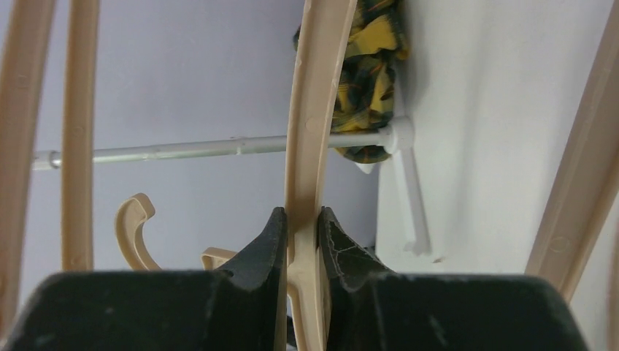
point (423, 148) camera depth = 17.6 inches
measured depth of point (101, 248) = 25.4 inches
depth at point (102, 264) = 25.8 inches
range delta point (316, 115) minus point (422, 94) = -12.3 inches
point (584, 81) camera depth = 8.9 inches
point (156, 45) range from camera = 21.5 inches
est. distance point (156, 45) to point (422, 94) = 17.8 inches
